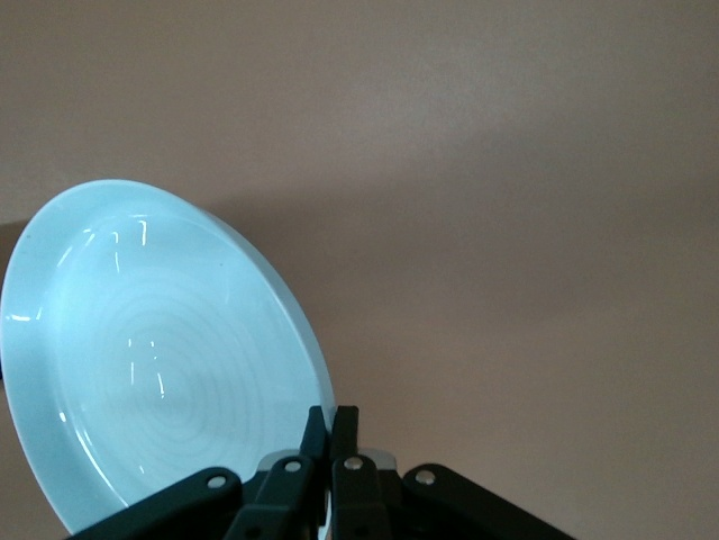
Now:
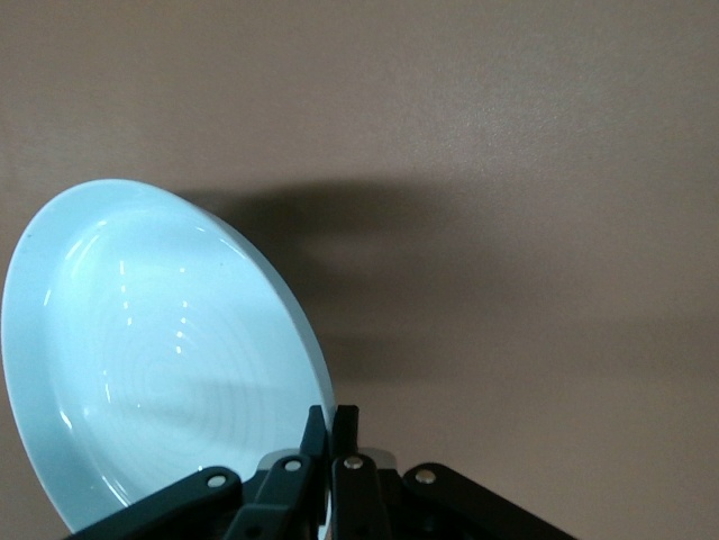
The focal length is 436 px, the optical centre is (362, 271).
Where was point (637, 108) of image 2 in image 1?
[585, 91]
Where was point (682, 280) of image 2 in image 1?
[625, 178]
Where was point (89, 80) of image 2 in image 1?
[278, 126]
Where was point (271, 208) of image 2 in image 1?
[395, 181]
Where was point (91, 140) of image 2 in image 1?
[282, 161]
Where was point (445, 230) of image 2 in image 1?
[495, 175]
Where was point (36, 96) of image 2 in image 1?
[247, 141]
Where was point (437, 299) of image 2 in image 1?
[496, 215]
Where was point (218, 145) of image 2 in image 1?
[360, 151]
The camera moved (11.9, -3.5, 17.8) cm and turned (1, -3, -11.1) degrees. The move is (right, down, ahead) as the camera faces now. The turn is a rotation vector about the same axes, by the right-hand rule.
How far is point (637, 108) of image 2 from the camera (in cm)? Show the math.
In image 1: (585, 91)
Lens distortion: small
Corrected for the turn = (585, 91) rotated by (-1, 3, 11.1) degrees = (644, 144)
Parallax in y = 144 - 108 = 36 px
Pixels from centre = 144 - 271 = -127 px
Depth = (focal length · move down - pixels from centre · move ahead) / parallax = (436 · (-3.5) - (-127) · 17.8) / 36 = (-1526 - (-2260.6)) / 36 = 734.6 / 36 = 20.4 cm
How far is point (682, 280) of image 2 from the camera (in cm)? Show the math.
In image 1: (625, 178)
Lens distortion: small
Corrected for the turn = (625, 178) rotated by (-1, 3, 11.1) degrees = (669, 239)
Parallax in y = 239 - 280 = -41 px
Pixels from centre = 239 - 271 = -32 px
Depth = (focal length · move down - pixels from centre · move ahead) / parallax = (436 · (-3.5) - (-32) · 17.8) / (-41) = (-1526 - (-569.6)) / (-41) = -956.4 / (-41) = 23.3 cm
